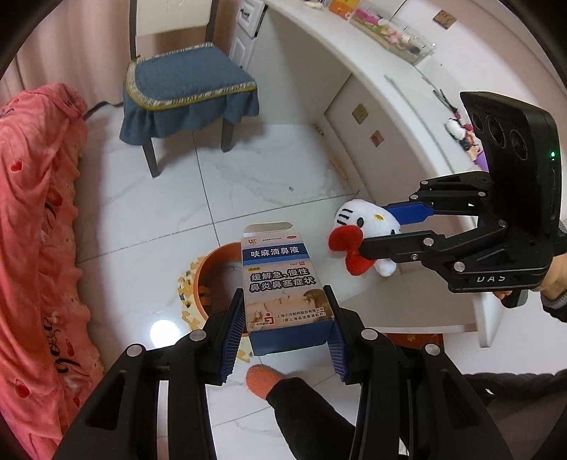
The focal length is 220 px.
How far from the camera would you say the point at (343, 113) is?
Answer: 101.8 cm.
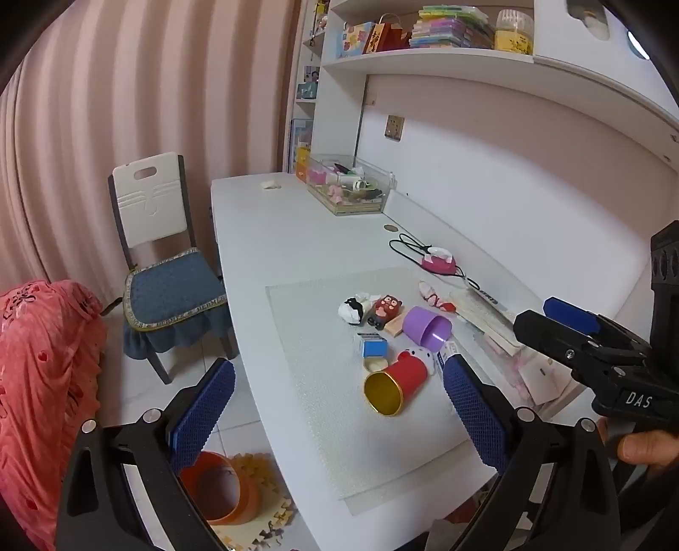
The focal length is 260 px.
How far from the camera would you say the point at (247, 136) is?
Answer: 107.3 cm.
